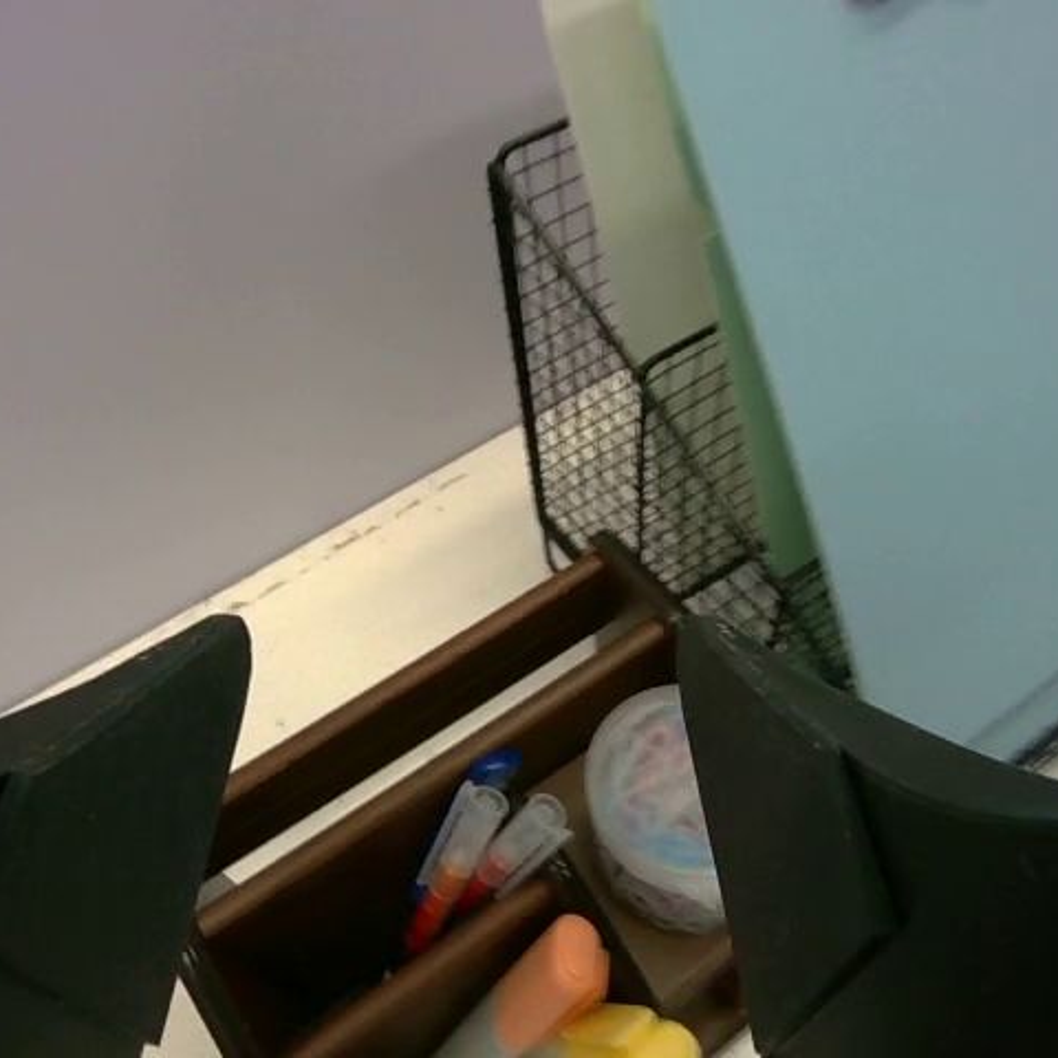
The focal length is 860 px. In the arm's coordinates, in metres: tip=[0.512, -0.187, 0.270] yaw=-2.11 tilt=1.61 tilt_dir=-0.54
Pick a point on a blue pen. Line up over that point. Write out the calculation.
Blue pen: pixel (494, 770)
Where the gripper would land: (535, 914)
Gap right in the image ≈ -0.010 m
Gap up in the image ≈ 0.036 m
Image right, in the arm's axes = (cos(yaw), sin(yaw)) = (cos(-2.11), sin(-2.11)) = (-0.513, -0.858)
Image up, in the arm's axes = (-sin(yaw), cos(yaw)) = (0.858, -0.513)
Move = gap right × image right + gap up × image up = -0.010 × (-0.513, -0.858) + 0.036 × (0.858, -0.513) = (0.036, -0.010) m
New position = tip + move = (0.512, -0.187) + (0.036, -0.010) = (0.548, -0.197) m
Distance to move = √(0.036² + (-0.010)²) = 0.037 m
Lined up to begin with (within 0.02 m)? 0.037 ≥ 0.02, so no
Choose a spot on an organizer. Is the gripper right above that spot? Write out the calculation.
Organizer: pixel (294, 948)
Where the gripper would land: (535, 914)
Gap right in the image ≈ -0.077 m
Gap up in the image ≈ -0.005 m
Image right, in the arm's axes = (cos(yaw), sin(yaw)) = (cos(-2.11), sin(-2.11)) = (-0.513, -0.858)
Image up, in the arm's axes = (-sin(yaw), cos(yaw)) = (0.858, -0.513)
Move = gap right × image right + gap up × image up = -0.077 × (-0.513, -0.858) + (-0.005) × (0.858, -0.513) = (0.035, 0.069) m
New position = tip + move = (0.512, -0.187) + (0.035, 0.069) = (0.547, -0.118) m
Distance to move = √(0.035² + 0.069²) = 0.077 m
Lined up (within 0.02 m)? 0.077 ≥ 0.02, so no
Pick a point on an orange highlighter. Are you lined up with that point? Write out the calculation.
Orange highlighter: pixel (558, 981)
Where the gripper would land: (535, 914)
Gap right in the image ≈ 0.006 m
Gap up in the image ≈ -0.022 m
Image right, in the arm's axes = (cos(yaw), sin(yaw)) = (cos(-2.11), sin(-2.11)) = (-0.513, -0.858)
Image up, in the arm's axes = (-sin(yaw), cos(yaw)) = (0.858, -0.513)
Move = gap right × image right + gap up × image up = 0.006 × (-0.513, -0.858) + (-0.022) × (0.858, -0.513) = (-0.022, 0.006) m
New position = tip + move = (0.512, -0.187) + (-0.022, 0.006) = (0.490, -0.181) m
Distance to move = √((-0.022)² + 0.006²) = 0.023 m
Lined up (within 0.02 m)? 0.023 ≥ 0.02, so no
